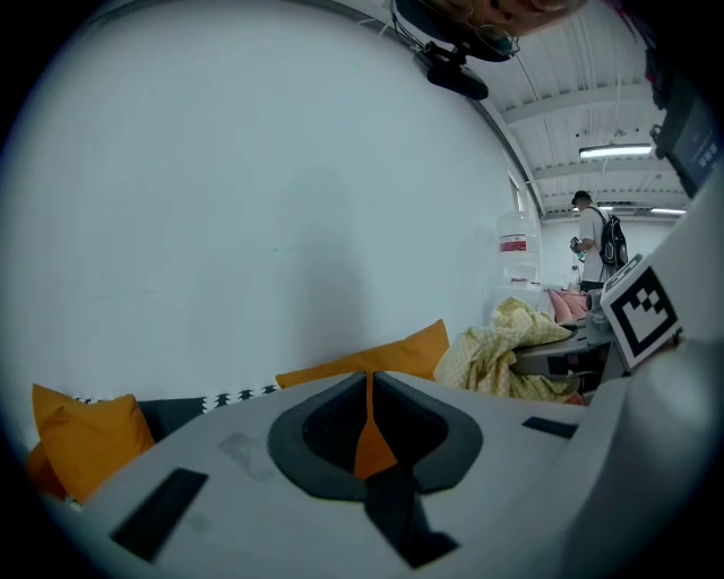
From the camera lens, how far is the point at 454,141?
0.792 m

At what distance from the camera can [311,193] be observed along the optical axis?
43.4 cm

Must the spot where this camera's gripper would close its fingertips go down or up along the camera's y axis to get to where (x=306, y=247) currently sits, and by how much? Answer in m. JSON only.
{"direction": "up", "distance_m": 0.166}

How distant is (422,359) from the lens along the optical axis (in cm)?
44.7

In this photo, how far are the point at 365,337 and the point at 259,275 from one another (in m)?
0.375

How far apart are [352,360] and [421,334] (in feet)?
0.783

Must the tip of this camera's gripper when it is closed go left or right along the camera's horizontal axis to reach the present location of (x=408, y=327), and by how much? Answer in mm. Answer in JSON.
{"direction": "right", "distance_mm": 173}

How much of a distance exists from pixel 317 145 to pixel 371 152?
20.3cm

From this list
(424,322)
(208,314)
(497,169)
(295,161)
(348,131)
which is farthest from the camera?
(497,169)

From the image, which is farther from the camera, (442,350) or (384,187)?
(384,187)

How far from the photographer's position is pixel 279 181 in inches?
15.21

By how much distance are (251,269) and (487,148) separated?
6.598 ft

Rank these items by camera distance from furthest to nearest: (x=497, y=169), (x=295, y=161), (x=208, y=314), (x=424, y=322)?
(x=497, y=169), (x=424, y=322), (x=295, y=161), (x=208, y=314)

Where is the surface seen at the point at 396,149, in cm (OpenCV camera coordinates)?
(13.3, -56.3, 57.2)

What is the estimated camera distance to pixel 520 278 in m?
0.804

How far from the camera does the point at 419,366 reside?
429 mm

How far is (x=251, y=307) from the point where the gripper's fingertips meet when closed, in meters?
0.394

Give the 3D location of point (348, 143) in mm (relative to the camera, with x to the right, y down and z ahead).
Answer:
(-49, -492, 471)

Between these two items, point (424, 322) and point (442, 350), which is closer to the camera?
point (442, 350)

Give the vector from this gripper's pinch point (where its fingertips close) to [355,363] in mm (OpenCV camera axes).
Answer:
(-27, 133, 294)

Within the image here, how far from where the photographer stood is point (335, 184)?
0.467 m

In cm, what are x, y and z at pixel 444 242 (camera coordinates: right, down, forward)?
(38.1, -21.9, 75.1)

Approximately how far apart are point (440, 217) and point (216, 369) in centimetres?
99.8

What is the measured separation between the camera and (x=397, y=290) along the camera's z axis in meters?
0.618

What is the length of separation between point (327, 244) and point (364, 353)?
0.316 meters

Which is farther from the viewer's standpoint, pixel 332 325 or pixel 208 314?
pixel 332 325

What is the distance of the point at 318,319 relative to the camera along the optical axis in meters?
0.474
